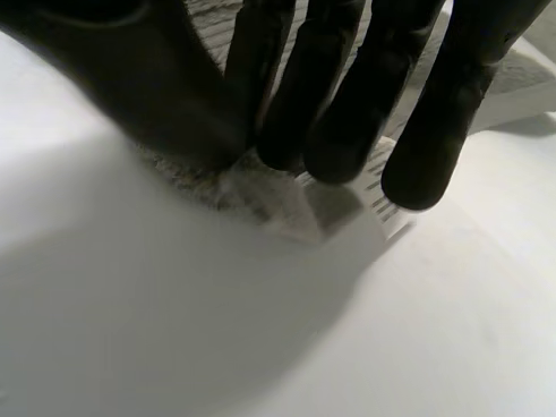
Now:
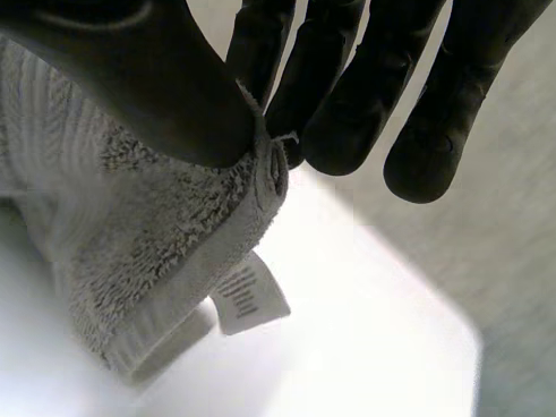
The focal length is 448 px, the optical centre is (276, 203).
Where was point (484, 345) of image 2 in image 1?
out of view
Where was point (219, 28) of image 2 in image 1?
out of view
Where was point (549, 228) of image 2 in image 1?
out of view
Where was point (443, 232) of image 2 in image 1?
out of view
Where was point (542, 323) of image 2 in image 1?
out of view
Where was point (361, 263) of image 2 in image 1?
out of view
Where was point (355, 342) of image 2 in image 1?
out of view
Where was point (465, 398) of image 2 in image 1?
out of view
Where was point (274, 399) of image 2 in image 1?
out of view
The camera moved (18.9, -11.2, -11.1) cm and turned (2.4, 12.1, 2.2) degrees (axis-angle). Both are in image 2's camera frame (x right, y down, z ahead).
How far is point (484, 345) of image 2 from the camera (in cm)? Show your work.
Match in image 1: out of view, so can't triangulate
Depth by eye ≈ 74.7 cm
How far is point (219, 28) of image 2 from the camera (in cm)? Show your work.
Match in image 1: out of view, so can't triangulate
Depth by eye ≈ 80.9 cm
